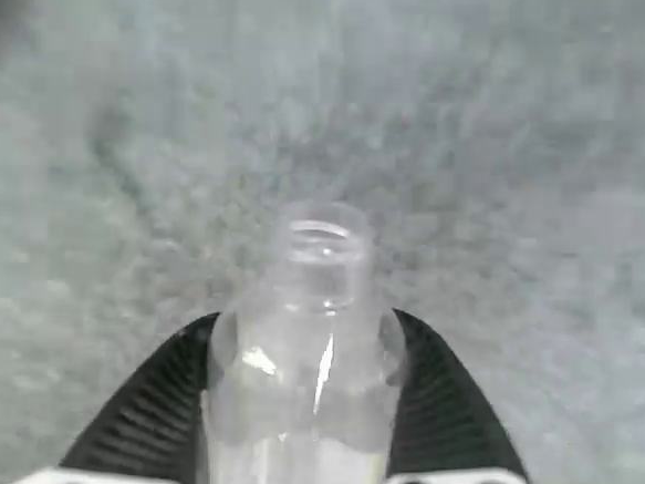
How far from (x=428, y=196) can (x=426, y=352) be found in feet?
0.22

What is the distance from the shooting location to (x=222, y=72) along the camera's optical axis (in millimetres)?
149

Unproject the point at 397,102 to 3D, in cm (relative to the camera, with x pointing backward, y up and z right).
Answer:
(-15.5, 4.3, 2.3)

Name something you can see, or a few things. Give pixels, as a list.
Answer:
- uncapped clear bottle (320,257)

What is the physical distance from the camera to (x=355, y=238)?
0.542ft

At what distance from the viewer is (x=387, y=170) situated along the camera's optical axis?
16.3 cm

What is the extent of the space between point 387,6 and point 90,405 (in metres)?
0.17

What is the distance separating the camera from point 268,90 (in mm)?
151

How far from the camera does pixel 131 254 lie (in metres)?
0.17

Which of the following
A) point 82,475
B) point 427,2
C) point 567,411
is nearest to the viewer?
point 82,475

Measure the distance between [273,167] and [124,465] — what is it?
101 millimetres

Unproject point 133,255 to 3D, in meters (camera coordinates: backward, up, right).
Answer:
(-0.169, -0.005, -0.064)

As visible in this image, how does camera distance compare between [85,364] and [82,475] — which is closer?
[82,475]

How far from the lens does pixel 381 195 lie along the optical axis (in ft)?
0.55

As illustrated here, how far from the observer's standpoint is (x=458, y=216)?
6.70 inches

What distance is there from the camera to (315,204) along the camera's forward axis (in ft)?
0.54

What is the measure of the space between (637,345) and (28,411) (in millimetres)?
234

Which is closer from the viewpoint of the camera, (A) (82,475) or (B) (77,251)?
(A) (82,475)
